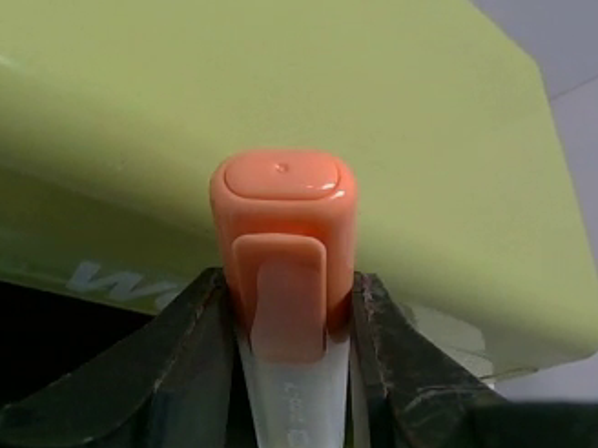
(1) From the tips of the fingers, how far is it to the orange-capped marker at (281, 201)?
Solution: 3.9cm
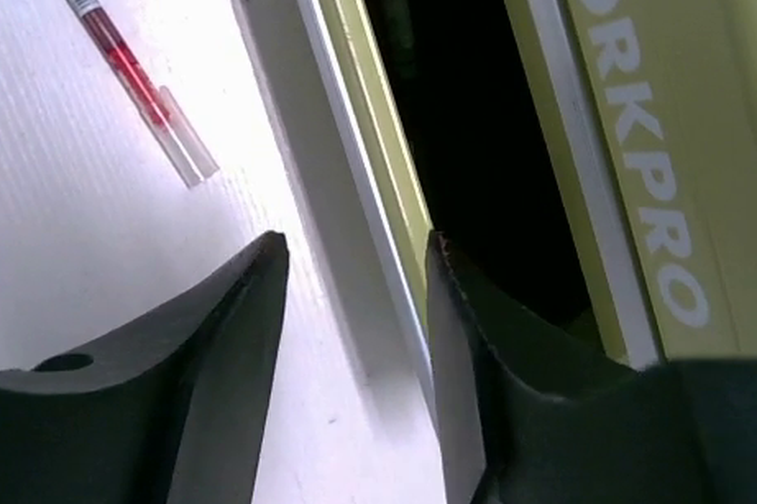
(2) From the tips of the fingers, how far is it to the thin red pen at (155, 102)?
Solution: 15.9cm
